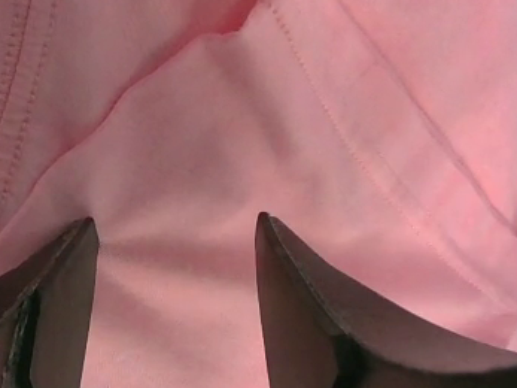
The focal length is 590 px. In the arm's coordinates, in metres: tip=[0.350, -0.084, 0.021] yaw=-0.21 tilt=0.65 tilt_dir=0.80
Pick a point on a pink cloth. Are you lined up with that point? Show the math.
Pink cloth: pixel (353, 20)
Spot straight below the gripper: (160, 220)
Error right in the image ≈ 0.058 m
Error up in the image ≈ 0.050 m
Image right, in the arm's axes = (cos(yaw), sin(yaw)) = (cos(-0.21), sin(-0.21)) = (0.978, -0.208)
Image up, in the arm's axes = (-sin(yaw), cos(yaw)) = (0.208, 0.978)
Move = error right × image right + error up × image up = 0.058 × (0.978, -0.208) + 0.050 × (0.208, 0.978) = (0.067, 0.037) m
Target = tip + move = (0.350, -0.084) + (0.067, 0.037) = (0.417, -0.047) m
Length of the move = √(0.067² + 0.037²) = 0.077 m
Lined up (within 0.02 m)? 0.077 ≥ 0.02, so no
